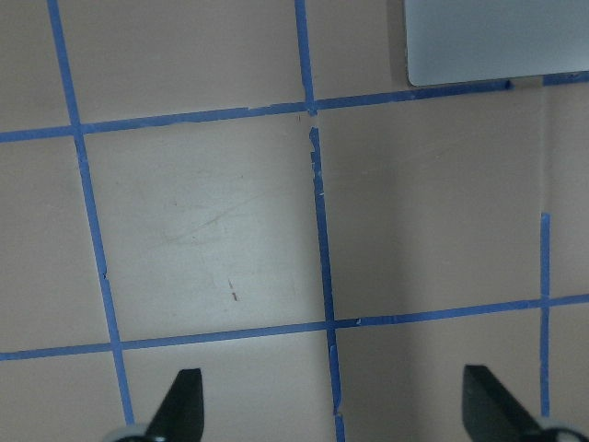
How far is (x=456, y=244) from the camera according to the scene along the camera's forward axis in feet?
1.516

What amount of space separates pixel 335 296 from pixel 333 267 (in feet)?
0.108

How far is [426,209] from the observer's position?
45.2cm

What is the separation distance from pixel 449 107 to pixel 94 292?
1.373 ft

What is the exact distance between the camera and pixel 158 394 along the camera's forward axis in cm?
48.9

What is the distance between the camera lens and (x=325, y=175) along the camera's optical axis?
441 millimetres

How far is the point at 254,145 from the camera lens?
0.434 meters

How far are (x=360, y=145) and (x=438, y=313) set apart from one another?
0.677ft

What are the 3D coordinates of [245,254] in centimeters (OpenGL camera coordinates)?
(-6.0, -3.7, -45.9)

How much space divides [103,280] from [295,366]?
230 mm

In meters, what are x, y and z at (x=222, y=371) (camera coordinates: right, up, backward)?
(-0.090, -0.171, -0.484)

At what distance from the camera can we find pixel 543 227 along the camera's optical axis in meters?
0.459

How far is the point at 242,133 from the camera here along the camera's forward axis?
431 millimetres

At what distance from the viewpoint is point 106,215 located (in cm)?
44.7

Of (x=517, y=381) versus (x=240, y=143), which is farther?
(x=517, y=381)

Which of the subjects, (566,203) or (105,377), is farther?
(105,377)

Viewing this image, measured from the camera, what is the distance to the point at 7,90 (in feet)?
1.368

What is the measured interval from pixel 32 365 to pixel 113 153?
26.0 centimetres

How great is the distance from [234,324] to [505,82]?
0.375 metres

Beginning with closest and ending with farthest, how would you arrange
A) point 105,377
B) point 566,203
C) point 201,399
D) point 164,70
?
point 201,399 → point 164,70 → point 566,203 → point 105,377

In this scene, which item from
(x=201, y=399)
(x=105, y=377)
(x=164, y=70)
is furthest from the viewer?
(x=105, y=377)

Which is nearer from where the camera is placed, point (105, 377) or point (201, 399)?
point (201, 399)

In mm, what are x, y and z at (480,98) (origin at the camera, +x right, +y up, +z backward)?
(177, 120, -425)
